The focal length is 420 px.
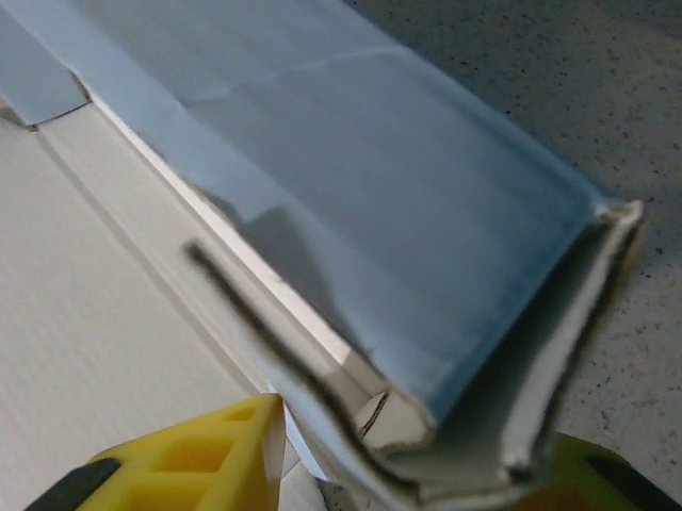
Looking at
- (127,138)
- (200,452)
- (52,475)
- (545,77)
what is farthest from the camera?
(545,77)

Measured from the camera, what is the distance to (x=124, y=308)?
165 millimetres

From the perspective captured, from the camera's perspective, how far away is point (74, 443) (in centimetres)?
14.7

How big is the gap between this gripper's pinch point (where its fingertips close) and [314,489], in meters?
0.065

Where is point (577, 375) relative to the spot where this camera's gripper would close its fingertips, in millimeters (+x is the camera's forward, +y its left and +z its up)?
(66, -89, -10)

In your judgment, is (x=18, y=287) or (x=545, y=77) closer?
(x=18, y=287)

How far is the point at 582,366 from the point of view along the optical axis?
16.1 cm

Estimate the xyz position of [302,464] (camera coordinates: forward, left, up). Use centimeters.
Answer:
(14.3, 1.4, -7.1)

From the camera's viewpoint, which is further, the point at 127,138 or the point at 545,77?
the point at 545,77

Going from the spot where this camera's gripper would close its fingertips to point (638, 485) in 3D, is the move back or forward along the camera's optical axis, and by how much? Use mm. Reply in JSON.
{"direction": "back", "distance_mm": 38}

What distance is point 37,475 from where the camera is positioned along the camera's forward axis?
5.62 inches

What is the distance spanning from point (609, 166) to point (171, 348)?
21.0cm

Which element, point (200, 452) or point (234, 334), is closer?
point (200, 452)

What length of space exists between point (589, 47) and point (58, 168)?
27.6cm

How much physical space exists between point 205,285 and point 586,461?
0.140 m

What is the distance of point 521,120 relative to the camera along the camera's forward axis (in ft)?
0.669

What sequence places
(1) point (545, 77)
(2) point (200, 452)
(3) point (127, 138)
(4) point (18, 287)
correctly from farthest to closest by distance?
(1) point (545, 77), (3) point (127, 138), (4) point (18, 287), (2) point (200, 452)

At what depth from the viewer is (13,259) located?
17.2cm

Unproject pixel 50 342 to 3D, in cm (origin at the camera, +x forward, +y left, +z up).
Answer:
(15.9, 11.3, -3.2)

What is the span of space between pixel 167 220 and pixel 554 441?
163 mm

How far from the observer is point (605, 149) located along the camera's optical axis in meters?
0.199

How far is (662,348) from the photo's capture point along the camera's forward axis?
16.4cm

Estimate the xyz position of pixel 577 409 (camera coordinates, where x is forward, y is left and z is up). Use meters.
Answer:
(0.155, -0.088, -0.056)

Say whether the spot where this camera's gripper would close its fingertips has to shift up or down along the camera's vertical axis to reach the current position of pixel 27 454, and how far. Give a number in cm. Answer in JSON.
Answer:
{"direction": "down", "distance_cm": 3.4}

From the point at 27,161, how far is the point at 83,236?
0.167 ft

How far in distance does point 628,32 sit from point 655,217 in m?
0.116

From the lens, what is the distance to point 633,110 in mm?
208
